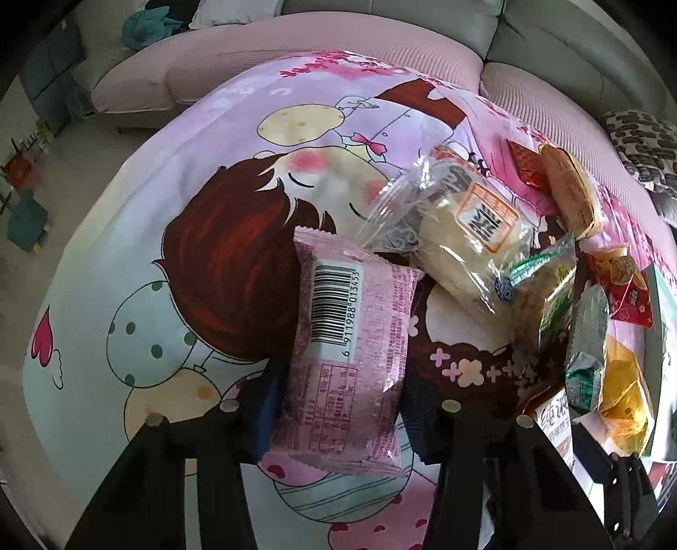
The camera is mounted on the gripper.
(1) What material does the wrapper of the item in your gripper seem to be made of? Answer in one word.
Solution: Plastic
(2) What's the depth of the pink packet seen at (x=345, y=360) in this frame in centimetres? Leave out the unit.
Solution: 9.1
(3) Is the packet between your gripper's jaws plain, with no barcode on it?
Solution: No, it has a barcode printed on a white label.
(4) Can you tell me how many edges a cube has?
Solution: Twelve edges
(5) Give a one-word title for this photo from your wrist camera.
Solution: Snacks
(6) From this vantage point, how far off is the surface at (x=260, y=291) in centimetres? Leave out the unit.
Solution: 12.6
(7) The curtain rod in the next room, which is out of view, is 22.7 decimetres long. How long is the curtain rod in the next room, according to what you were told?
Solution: 22.7 decimetres
